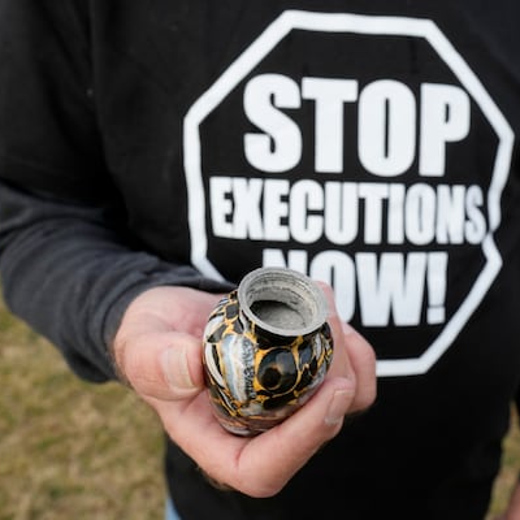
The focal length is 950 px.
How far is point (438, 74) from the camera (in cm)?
45.7
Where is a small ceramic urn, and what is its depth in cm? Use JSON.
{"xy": [265, 349], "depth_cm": 38.2}
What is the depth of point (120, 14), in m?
0.44
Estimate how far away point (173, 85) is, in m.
0.45
